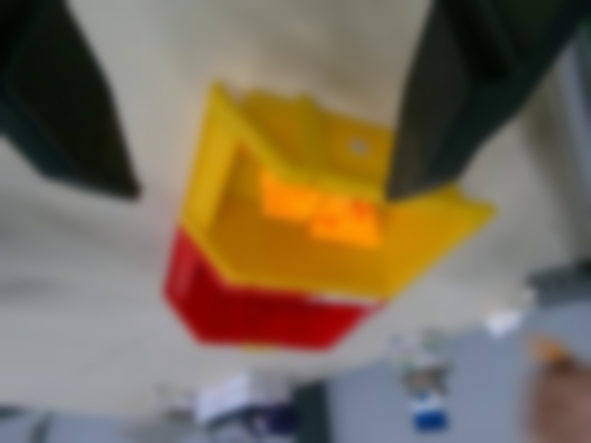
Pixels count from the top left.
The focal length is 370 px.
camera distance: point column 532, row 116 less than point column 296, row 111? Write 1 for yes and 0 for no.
0
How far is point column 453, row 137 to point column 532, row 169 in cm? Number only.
29.2
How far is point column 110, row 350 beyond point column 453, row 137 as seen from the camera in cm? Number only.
47.2
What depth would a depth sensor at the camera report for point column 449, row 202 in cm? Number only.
21.0
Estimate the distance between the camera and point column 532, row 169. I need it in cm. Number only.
30.0
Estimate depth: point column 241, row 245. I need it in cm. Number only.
26.8
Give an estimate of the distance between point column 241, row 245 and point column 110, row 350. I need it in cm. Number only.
39.6
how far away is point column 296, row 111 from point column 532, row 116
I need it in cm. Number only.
17.4
